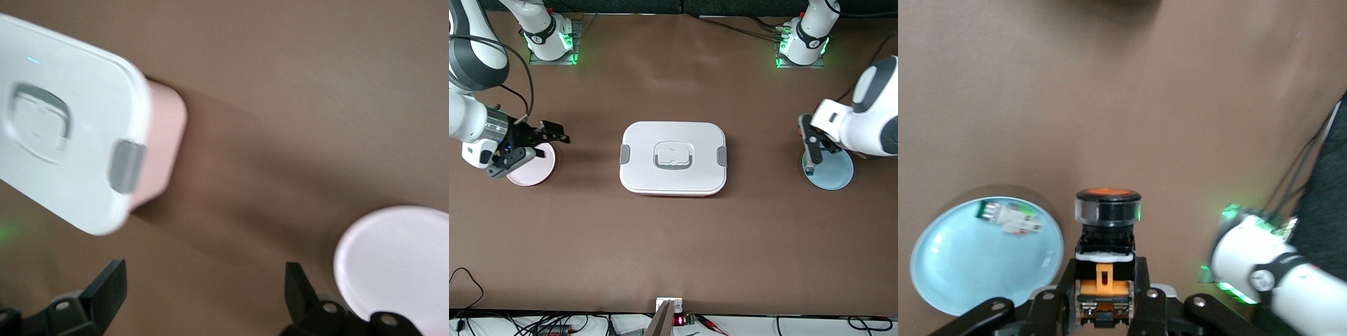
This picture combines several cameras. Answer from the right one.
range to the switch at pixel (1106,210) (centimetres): 13.5
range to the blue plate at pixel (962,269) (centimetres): 37.2
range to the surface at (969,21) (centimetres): 30.8
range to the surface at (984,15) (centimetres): 31.3
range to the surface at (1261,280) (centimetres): 50.4
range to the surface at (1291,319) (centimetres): 45.4
